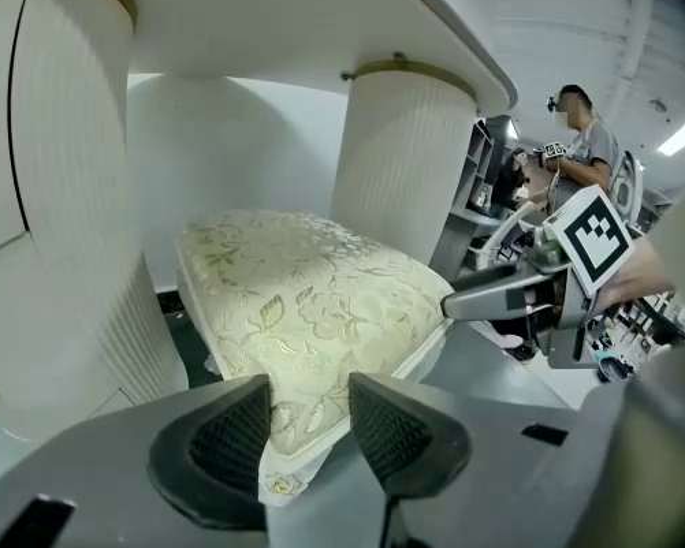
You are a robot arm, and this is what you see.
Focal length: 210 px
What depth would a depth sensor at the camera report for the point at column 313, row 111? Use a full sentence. The z-distance from the camera to the point at column 313, row 111 is 58.3 centimetres.
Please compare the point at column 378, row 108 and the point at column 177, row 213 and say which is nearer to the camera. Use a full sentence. Weighing the point at column 378, row 108 against the point at column 177, row 213 for camera distance, the nearer is the point at column 378, row 108.
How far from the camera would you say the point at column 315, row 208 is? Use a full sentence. The distance from the camera to the point at column 315, row 208 is 79.0 centimetres.
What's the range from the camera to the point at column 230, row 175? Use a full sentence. From the lens, the point at column 230, row 175 is about 53.4 centimetres away.
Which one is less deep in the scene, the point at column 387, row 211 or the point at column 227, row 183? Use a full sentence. Between the point at column 387, row 211 and the point at column 227, row 183, the one that comes first in depth is the point at column 387, row 211.
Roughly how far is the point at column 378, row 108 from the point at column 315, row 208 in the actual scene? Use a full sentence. The direct distance between the point at column 378, row 108 and the point at column 315, row 208 works out to 50.2 centimetres.
